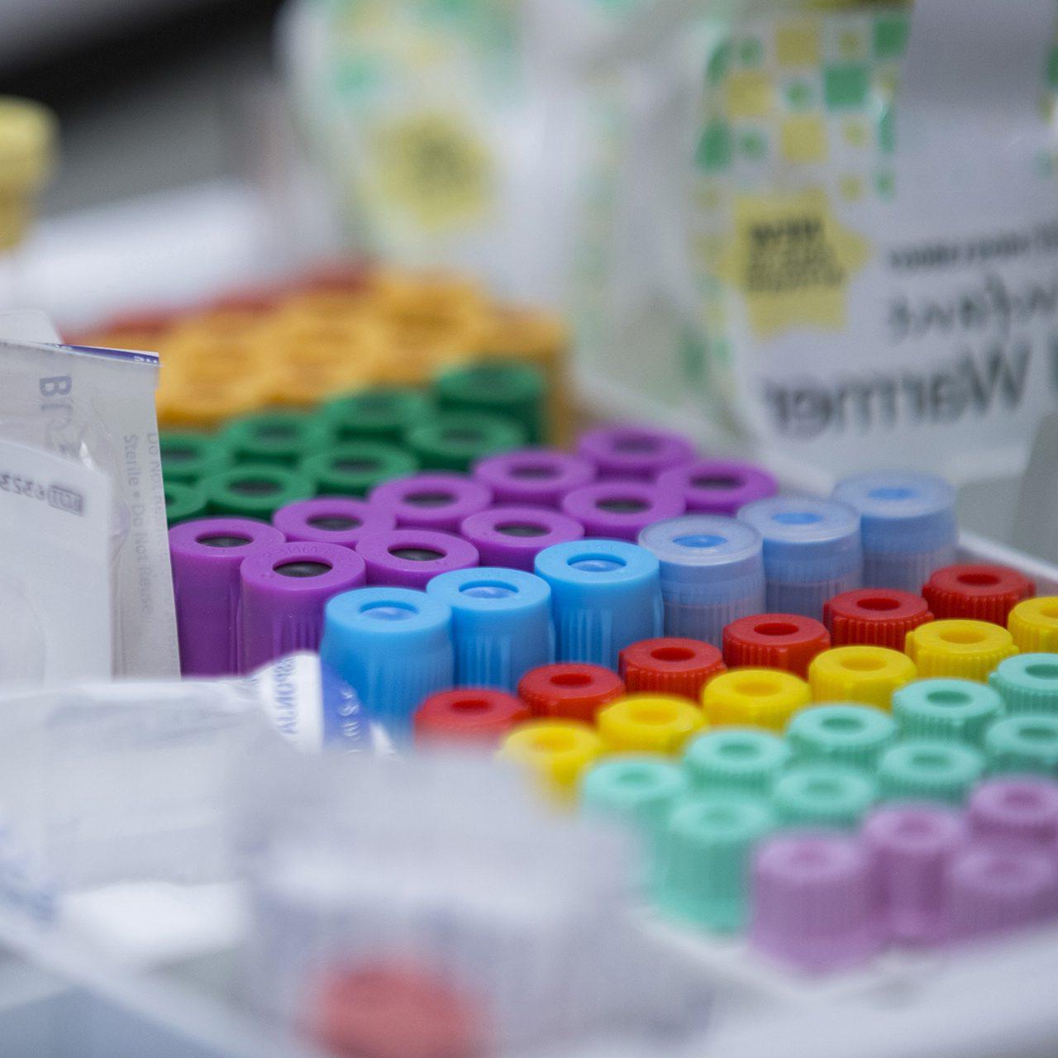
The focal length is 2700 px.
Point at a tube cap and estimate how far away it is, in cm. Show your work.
Pixel: (212, 588)
Endpoints: (200, 674), (222, 519)
Apparent size = sqrt((222 - 200)^2 + (674 - 519)^2) = 157 px
Real size: about 2.3 cm
Distance = focal length * real size / apparent size = 2700 * 2.3 / 157 = 39.6 cm
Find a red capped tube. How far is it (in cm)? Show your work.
Pixel: (468, 717)
Endpoints: (414, 724), (530, 711)
Apparent size = sqrt((530 - 414)^2 + (724 - 711)^2) = 117 px
Real size: about 1.5 cm
Distance = focal length * real size / apparent size = 2700 * 1.5 / 117 = 34.6 cm
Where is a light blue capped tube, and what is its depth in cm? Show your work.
Pixel: (388, 650)
Endpoints: (355, 588), (411, 735)
Apparent size = sqrt((411 - 355)^2 + (735 - 588)^2) = 157 px
Real size: about 2.1 cm
Distance = focal length * real size / apparent size = 2700 * 2.1 / 157 = 36.1 cm
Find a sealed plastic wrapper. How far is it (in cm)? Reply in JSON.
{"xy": [111, 792], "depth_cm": 33.4}
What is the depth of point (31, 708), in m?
0.333
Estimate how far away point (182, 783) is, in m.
0.336
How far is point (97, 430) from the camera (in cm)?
37.8
